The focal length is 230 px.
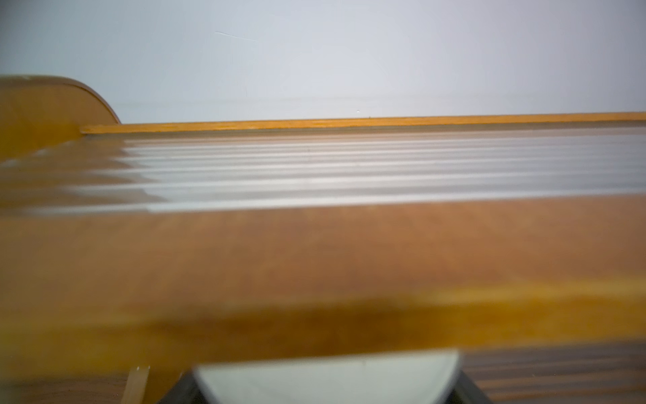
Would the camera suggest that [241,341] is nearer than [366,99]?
Yes

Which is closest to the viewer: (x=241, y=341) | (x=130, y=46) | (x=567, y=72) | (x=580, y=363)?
(x=241, y=341)

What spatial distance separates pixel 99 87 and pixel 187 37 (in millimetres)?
92

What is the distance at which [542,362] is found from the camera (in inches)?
10.82

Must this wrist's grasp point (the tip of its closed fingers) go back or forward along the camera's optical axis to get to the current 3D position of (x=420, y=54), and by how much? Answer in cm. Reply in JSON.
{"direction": "forward", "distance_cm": 12.4}

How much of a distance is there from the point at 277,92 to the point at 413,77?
0.137 meters

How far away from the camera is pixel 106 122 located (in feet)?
0.314

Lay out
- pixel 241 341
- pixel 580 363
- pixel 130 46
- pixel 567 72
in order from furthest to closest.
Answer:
1. pixel 580 363
2. pixel 567 72
3. pixel 130 46
4. pixel 241 341

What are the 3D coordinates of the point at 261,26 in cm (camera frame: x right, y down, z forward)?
(-5.3, -15.5, 19.6)

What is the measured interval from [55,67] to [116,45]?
57mm

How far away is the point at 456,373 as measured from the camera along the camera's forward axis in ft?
0.218

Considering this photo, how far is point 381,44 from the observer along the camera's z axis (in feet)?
0.695

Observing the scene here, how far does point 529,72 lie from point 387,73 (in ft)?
0.500

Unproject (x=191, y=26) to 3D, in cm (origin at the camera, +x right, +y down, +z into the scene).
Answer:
(-11.1, -15.1, 19.0)

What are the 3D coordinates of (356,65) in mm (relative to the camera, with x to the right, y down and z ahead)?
(32, -137, 219)

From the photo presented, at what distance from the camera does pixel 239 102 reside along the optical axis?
0.224 m

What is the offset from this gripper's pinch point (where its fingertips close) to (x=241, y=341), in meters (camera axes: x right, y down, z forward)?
(-0.012, -0.034, -0.063)

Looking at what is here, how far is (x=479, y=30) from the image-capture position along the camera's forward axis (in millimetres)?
214

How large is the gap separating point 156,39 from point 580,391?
542mm

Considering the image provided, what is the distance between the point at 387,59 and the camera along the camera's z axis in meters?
0.219

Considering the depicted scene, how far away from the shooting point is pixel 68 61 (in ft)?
0.630

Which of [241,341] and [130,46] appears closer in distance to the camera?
[241,341]

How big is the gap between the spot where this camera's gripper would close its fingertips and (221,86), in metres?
0.227

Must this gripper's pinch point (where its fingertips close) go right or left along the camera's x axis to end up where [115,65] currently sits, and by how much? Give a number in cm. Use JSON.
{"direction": "left", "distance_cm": 18.0}

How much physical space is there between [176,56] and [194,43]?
0.064 ft

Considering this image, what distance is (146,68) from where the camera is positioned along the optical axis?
201 millimetres

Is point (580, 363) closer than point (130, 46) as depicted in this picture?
No
